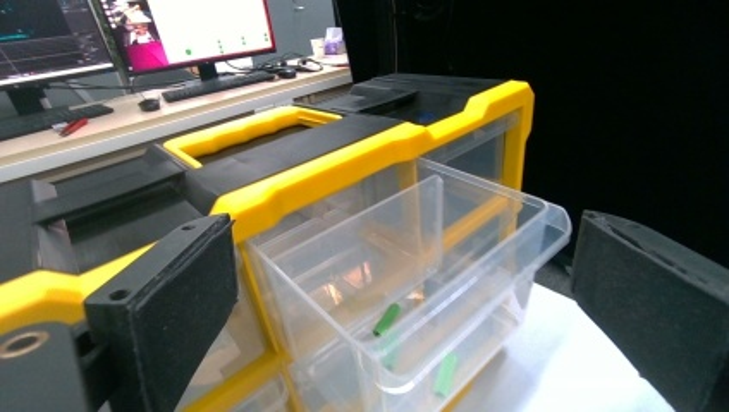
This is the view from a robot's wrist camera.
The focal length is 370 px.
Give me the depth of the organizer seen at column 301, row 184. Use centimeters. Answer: about 18.4 centimeters
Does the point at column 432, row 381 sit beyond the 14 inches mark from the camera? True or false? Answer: false
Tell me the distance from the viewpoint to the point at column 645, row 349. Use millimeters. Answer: about 77 millimeters
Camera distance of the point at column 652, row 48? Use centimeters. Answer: about 85.1 centimeters
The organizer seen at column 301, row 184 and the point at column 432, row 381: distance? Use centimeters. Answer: about 10.8 centimeters
